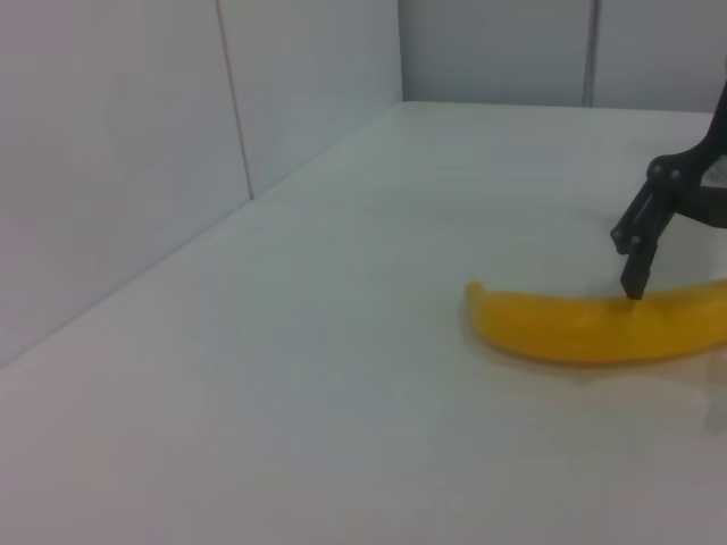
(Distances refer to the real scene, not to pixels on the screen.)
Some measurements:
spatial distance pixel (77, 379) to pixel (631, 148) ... 57.1 cm
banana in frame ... Yes
